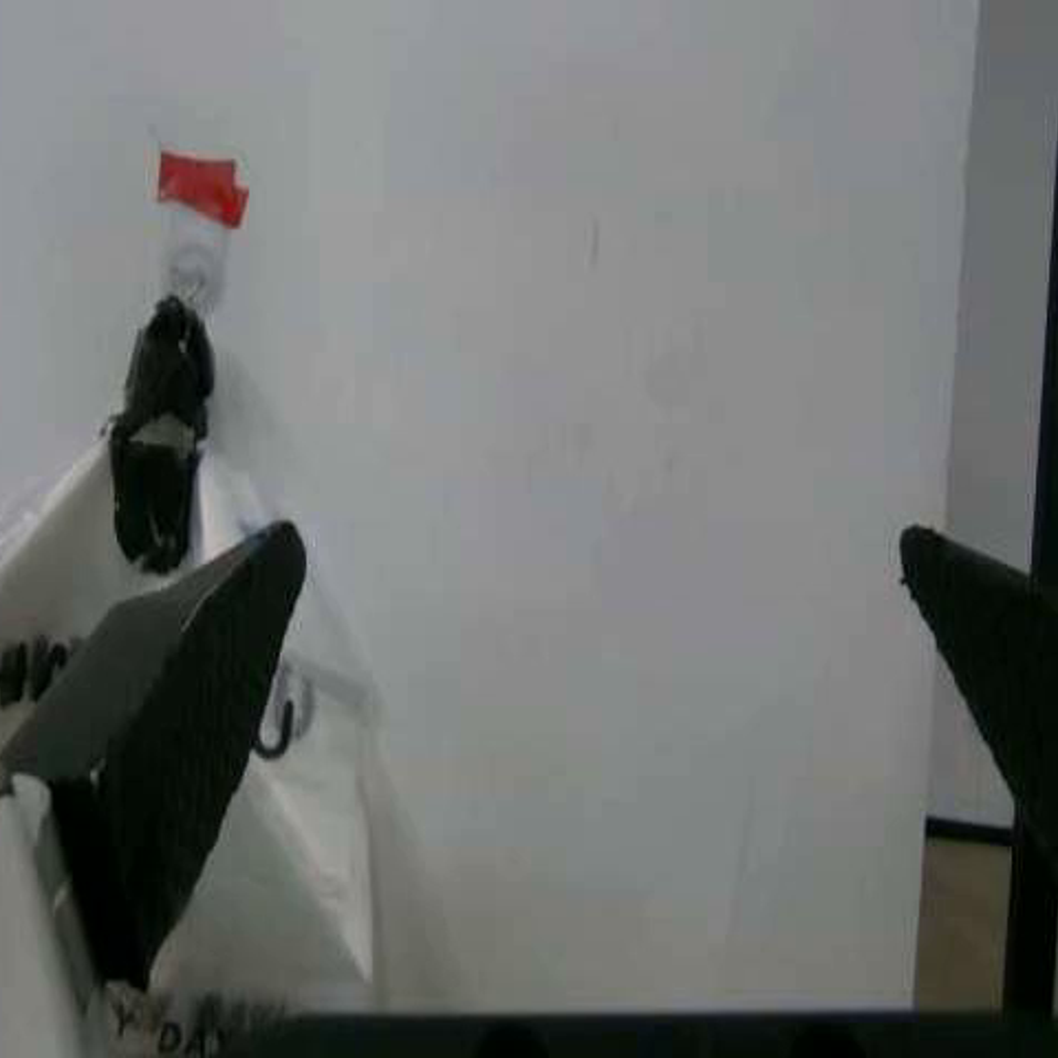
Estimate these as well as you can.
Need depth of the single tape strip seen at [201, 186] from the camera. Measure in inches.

The camera is 18.5 in from the single tape strip seen at [201, 186].

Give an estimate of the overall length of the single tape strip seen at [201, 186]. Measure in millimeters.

61 mm end to end.

